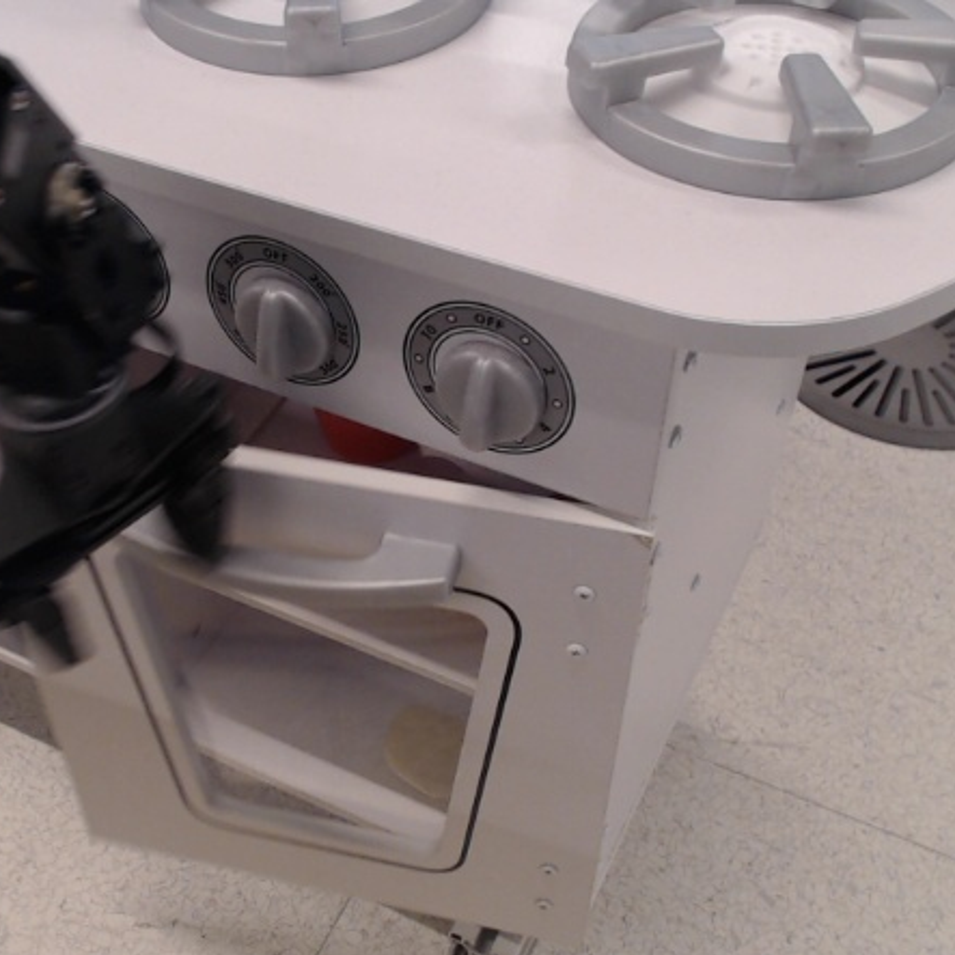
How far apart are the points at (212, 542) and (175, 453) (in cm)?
4.0
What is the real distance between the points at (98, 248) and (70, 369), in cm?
3.5
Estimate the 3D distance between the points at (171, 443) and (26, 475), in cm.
4.6
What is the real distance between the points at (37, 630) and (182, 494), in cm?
6.3
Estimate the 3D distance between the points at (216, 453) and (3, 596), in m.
0.082
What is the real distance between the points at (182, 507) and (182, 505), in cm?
0.2
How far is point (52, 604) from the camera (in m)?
0.405
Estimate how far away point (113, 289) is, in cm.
34.5
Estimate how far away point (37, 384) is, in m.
0.354
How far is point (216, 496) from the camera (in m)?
0.437
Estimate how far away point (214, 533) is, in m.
0.451
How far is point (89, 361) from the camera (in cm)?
35.7
